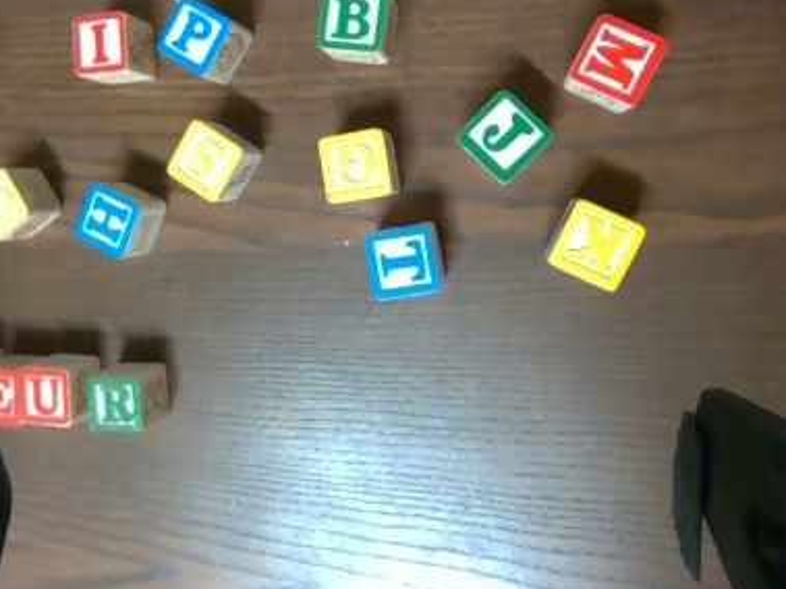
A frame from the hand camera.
<question>How much should the hand move in the plane perpendicular to the gripper's axis to point right at the block at pixel (625, 50), in cm? Just the number. Use signs: + is right and up.</question>
<answer>12.1, 2.1</answer>
<question>What forward distance along the approach axis separates the fingertips from the block at pixel (625, 50), in cm? Just the number.</question>
<answer>20.7</answer>
<question>Should the TCP slide left or right to align with the yellow-faced cube at pixel (357, 154)?</question>
<answer>right</answer>
